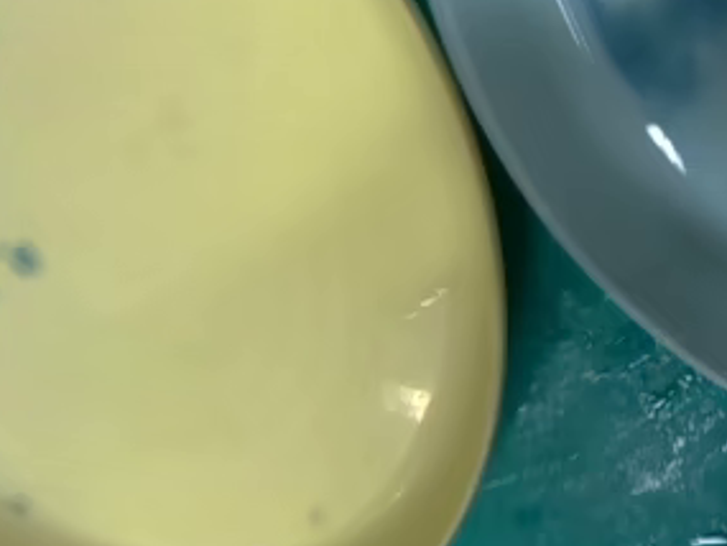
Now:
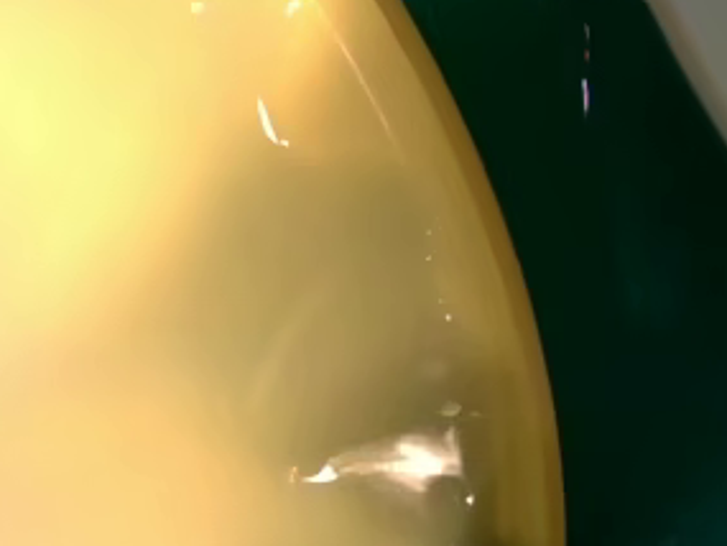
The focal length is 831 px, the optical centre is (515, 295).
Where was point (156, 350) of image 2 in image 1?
[376, 145]
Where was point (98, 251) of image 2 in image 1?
[347, 74]
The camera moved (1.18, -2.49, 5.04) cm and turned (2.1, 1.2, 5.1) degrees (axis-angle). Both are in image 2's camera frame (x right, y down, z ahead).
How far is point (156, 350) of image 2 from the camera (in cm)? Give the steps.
Match in image 1: (376, 145)
Lens distortion: small
Without the rotation = (376, 145) rotated by (-2.1, -1.2, -5.1) degrees = (347, 189)
Shift in x = 347 - 156 = 191 px
Pixels from centre = 347 - 515 = -168 px
Depth = (focal length * move right - pixels from centre * move ahead) / shift = (831 * 1.18 - (-168) * 5.04) / 191 = (980.58 - (-846.72)) / 191 = 1827.3 / 191 = 9.6 cm
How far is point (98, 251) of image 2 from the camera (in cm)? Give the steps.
Match in image 1: (347, 74)
Lens distortion: small
Without the rotation = (347, 74) rotated by (-2.1, -1.2, -5.1) degrees = (313, 122)
Shift in x = 313 - 98 = 215 px
Pixels from centre = 313 - 515 = -202 px
Depth = (focal length * move right - pixels from centre * move ahead) / shift = (831 * 1.18 - (-202) * 5.04) / 215 = (980.58 - (-1018.08)) / 215 = 1998.66 / 215 = 9.3 cm
